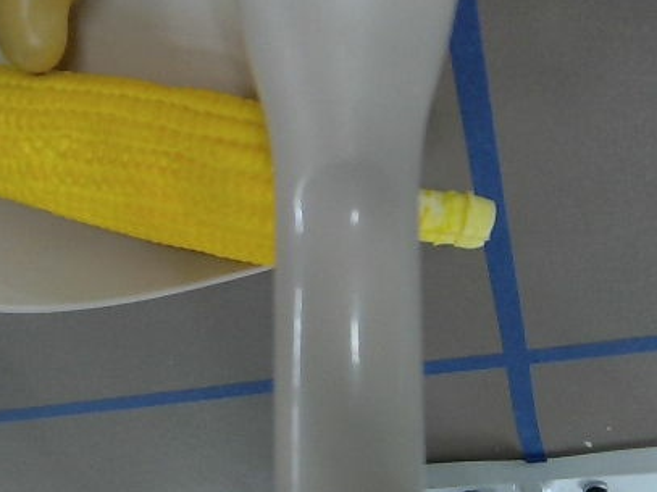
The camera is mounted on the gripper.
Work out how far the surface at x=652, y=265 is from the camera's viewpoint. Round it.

11 inches

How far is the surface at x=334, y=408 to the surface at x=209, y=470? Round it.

12 inches

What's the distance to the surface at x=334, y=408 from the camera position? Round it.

5 inches

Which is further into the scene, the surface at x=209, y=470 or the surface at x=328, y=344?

The surface at x=209, y=470

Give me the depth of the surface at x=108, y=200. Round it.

9 inches

